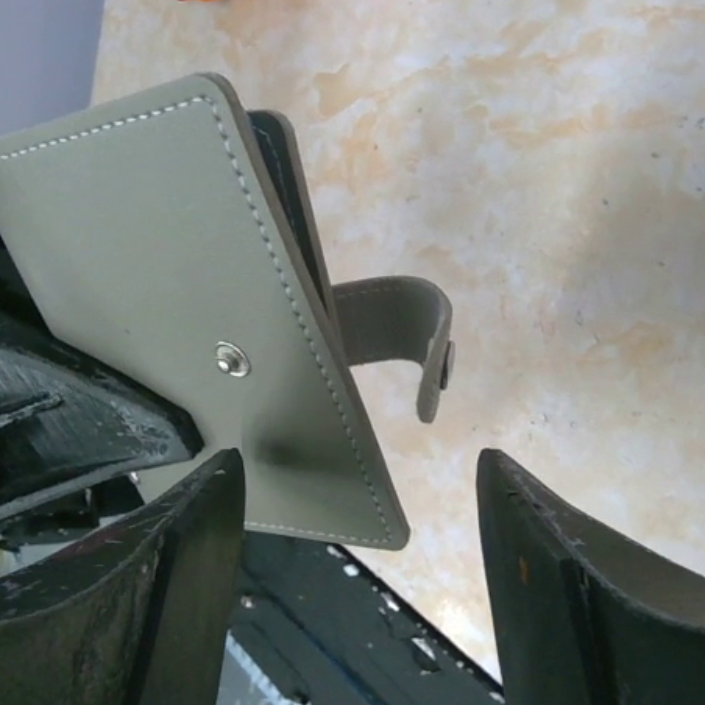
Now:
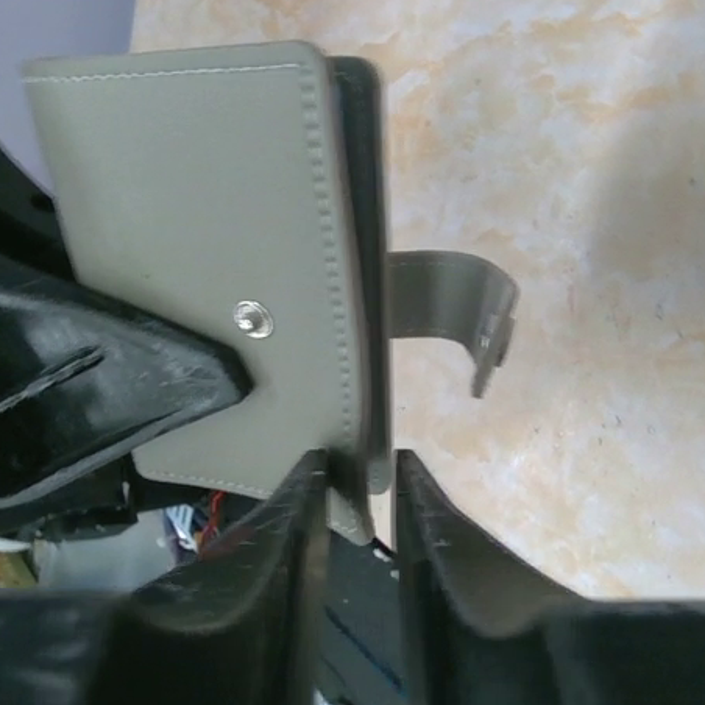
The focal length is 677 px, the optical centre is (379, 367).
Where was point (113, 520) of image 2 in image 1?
[75, 524]
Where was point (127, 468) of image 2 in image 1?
hidden
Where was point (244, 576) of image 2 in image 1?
on the gripper
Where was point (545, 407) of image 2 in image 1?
[481, 407]
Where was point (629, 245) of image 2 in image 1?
[552, 259]
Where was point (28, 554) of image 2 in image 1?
out of view
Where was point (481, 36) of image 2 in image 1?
[422, 69]
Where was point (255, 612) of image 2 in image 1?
on the gripper
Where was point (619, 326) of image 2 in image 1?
[545, 332]
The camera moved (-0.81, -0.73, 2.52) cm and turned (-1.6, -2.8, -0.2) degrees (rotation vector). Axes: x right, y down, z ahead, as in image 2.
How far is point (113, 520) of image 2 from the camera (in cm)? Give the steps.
In image 1: (75, 524)
Lens distortion: small
Without the rotation = (75, 524) rotated by (1.6, 2.8, 0.2) degrees = (115, 500)
Shift in y = 500 − 520 = -20 px
Pixels from centre = 500 − 367 = 133 px
Depth = (focal length × move down − pixels from centre × move ahead) / shift = (677 × (-0.73) − 133 × 2.52) / (-20) = (-494.21 − 335.16) / (-20) = -829.37 / (-20) = 41.5 cm
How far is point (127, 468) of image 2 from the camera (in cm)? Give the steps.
In image 1: hidden, so can't triangulate
Estimated depth ≈ 43.8 cm
